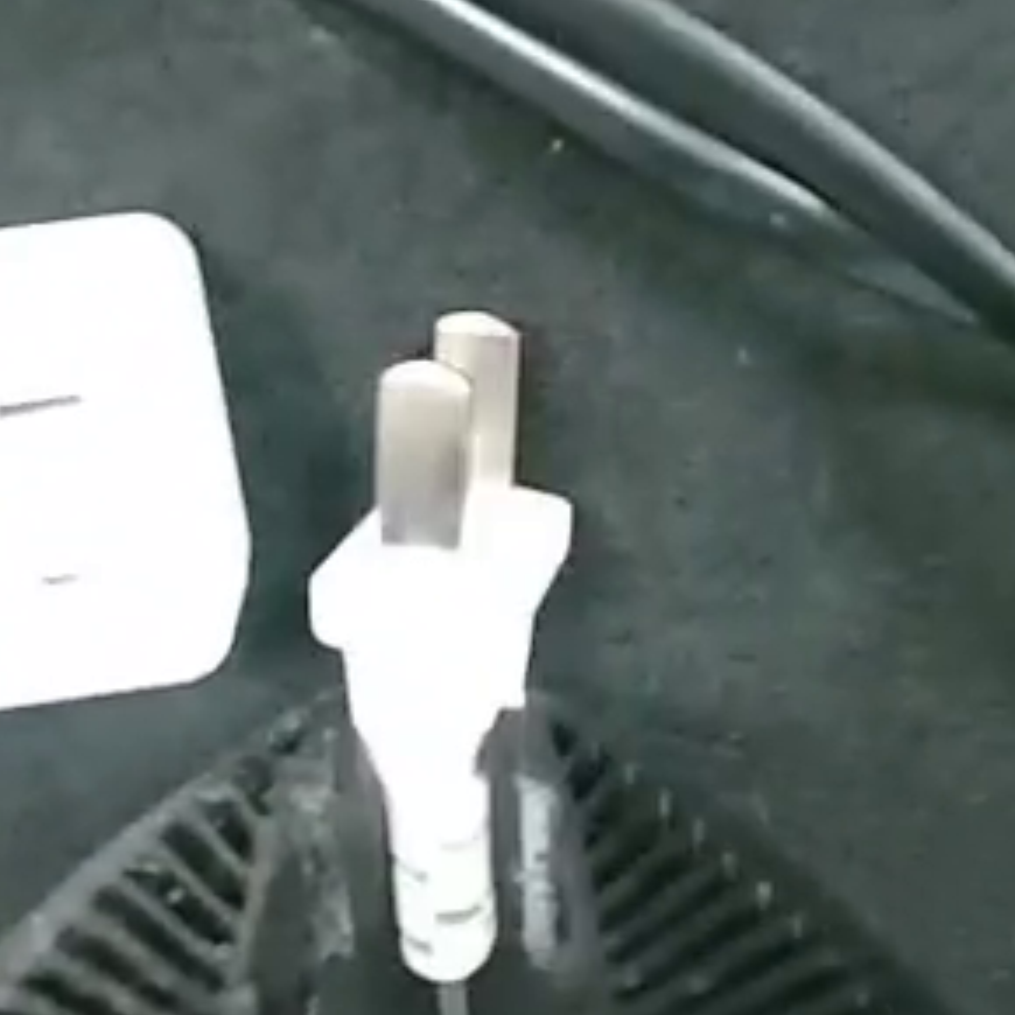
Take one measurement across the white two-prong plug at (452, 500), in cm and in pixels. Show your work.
Real span ≈ 4.2 cm
Endpoints: (389, 838), (487, 315)
Apparent span = √((487 - 389)² + (838 - 315)²) = 532 px
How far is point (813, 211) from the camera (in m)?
0.115
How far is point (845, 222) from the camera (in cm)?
11.5
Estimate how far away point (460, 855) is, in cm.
12.5
